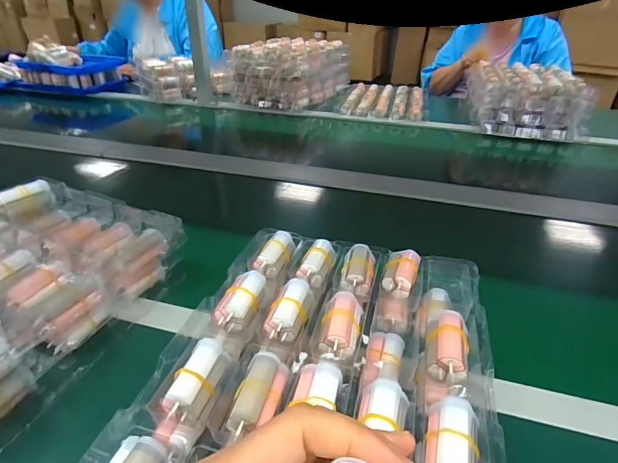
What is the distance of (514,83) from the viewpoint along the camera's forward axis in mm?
974

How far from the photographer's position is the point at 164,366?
1.099ft

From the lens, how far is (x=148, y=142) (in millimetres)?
1795

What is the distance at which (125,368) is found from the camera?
42.2 cm

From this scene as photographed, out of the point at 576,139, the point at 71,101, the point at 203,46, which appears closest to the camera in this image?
the point at 576,139

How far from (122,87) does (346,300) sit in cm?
133.3

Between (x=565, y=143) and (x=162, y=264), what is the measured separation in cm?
100.0

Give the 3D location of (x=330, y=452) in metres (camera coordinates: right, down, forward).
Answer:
(0.008, 0.081, 0.144)

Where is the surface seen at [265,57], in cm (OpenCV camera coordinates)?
(-12.4, -50.0, 113.4)

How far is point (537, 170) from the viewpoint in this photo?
104.7 cm

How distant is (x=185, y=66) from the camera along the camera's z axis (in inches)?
48.35

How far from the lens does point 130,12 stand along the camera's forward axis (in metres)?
1.526

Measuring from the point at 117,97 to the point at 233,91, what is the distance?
40.0 cm

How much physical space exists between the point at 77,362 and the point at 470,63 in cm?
144.6

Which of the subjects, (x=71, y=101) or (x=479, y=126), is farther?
(x=71, y=101)

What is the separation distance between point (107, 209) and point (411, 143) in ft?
2.931

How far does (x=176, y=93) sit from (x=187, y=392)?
114.0 cm

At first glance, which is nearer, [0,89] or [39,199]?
[39,199]

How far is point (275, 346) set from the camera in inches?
15.44

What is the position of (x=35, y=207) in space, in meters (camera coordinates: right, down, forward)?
(-0.360, -0.032, 0.520)

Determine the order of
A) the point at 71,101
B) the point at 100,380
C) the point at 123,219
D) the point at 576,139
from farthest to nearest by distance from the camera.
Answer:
1. the point at 71,101
2. the point at 576,139
3. the point at 123,219
4. the point at 100,380

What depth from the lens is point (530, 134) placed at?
100.3cm
